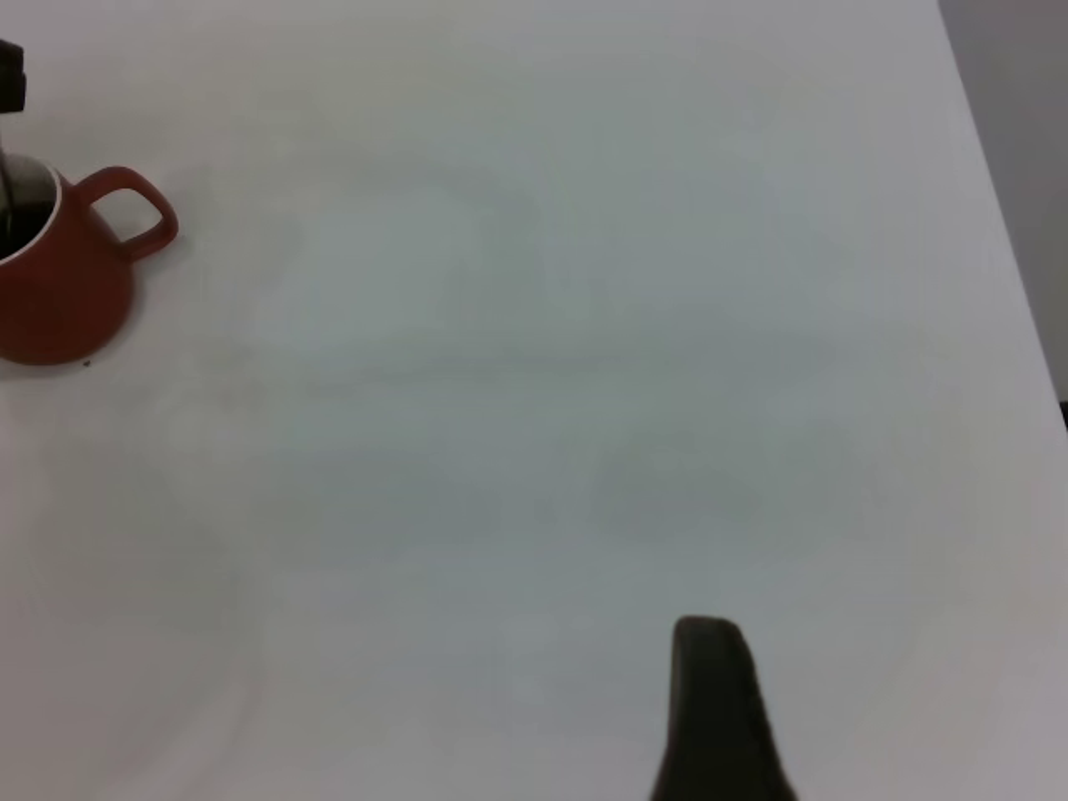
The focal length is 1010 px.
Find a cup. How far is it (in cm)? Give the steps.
Location: (67, 294)
Edges: (89, 176), (89, 356)
Size in pixels = 356 − 176 = 180 px
Actual size ≈ 9.9 cm
Distance = focal length × actual size ÷ size in pixels = 1010 × 9.9 ÷ 180 = 55.5 cm
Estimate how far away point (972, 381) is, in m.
0.550
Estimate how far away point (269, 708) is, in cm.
47.6
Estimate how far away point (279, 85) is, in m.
0.673
